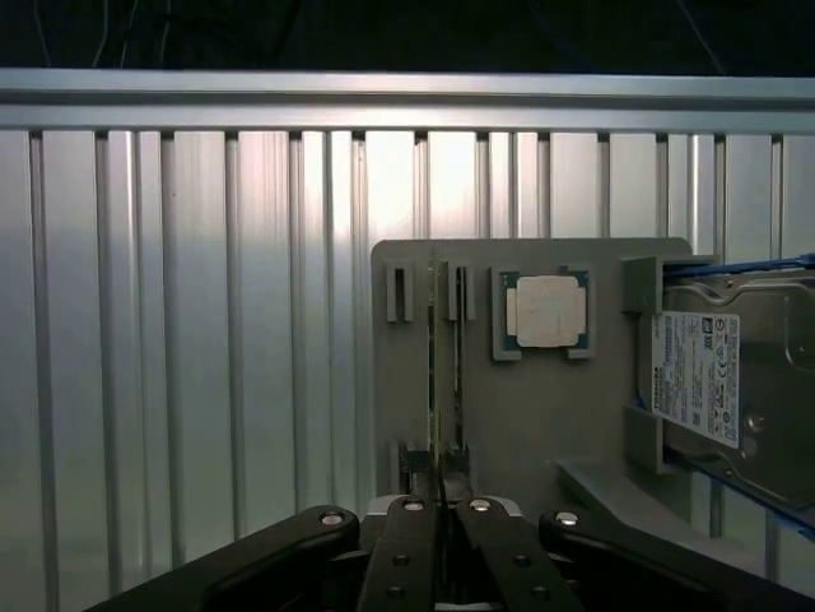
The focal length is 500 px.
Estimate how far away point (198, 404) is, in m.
0.32
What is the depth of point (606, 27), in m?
1.16
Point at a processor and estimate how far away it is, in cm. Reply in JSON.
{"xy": [544, 314], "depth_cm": 30.5}
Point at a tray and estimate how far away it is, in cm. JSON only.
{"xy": [534, 420], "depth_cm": 31.9}
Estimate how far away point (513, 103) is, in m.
0.33
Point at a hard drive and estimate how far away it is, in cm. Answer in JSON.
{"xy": [732, 381], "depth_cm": 23.0}
